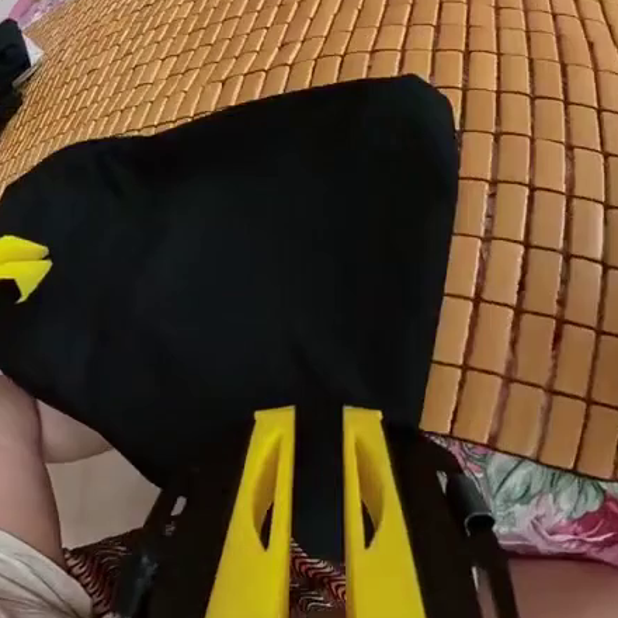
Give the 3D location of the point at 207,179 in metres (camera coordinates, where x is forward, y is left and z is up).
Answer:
(0.276, 0.071, 0.095)

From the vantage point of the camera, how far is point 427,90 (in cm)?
23.9

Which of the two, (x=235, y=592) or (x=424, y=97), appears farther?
(x=424, y=97)

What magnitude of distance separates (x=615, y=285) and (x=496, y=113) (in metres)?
0.133

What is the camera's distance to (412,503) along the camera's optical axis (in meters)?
0.076

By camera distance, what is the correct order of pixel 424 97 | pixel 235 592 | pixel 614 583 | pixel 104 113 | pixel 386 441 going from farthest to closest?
pixel 104 113 → pixel 424 97 → pixel 614 583 → pixel 386 441 → pixel 235 592

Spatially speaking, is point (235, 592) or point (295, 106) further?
point (295, 106)

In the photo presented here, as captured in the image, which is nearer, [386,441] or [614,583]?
[386,441]

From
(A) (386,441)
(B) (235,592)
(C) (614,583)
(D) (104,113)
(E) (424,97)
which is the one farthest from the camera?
(D) (104,113)

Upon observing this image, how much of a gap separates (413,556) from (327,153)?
24.0cm

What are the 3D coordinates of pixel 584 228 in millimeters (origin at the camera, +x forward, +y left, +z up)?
(194, -154, 54)

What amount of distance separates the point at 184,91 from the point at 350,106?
197 millimetres

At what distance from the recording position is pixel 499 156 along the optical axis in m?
0.224

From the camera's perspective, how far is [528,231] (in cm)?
20.6

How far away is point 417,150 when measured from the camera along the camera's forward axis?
0.231 metres

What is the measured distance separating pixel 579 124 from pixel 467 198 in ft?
0.321

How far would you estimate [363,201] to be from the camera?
239mm

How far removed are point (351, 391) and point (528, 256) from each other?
4.97 inches

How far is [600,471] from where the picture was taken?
15.8 centimetres

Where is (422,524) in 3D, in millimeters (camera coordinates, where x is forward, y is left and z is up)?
(70, -24, -43)

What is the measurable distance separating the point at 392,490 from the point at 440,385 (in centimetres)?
13.3

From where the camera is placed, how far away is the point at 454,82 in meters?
0.249

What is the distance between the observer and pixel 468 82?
9.69 inches
